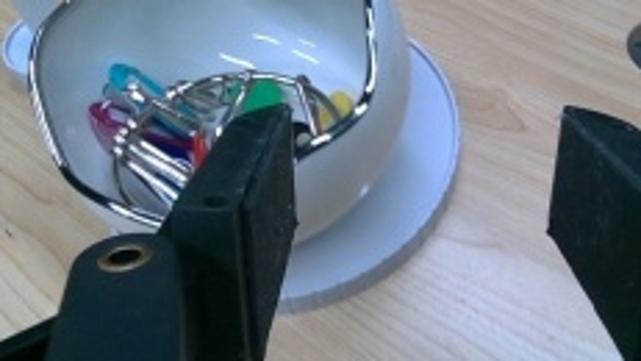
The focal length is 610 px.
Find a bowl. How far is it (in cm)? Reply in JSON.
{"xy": [228, 1], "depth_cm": 26.0}
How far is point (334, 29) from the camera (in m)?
0.253
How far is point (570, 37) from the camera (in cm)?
32.6
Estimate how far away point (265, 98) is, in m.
0.256
